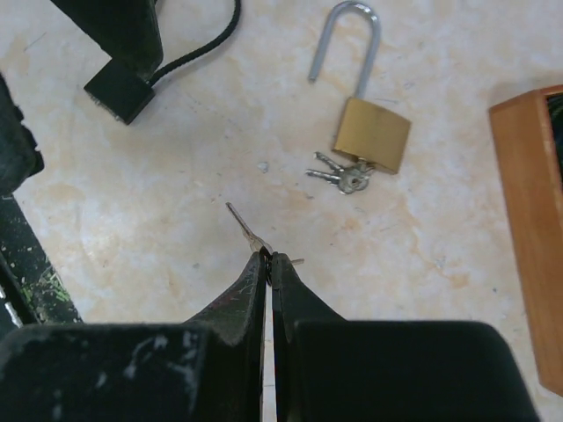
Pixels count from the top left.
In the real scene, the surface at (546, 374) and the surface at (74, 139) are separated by 17.1 inches, point to point.
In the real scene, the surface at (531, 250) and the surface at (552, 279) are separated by 1.1 inches, point to point.
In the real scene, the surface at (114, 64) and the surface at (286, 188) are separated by 5.7 inches, point to point.
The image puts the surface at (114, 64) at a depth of 9.0 inches.
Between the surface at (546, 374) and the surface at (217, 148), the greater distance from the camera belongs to the surface at (546, 374).
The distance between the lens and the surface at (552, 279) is 11.0 inches.
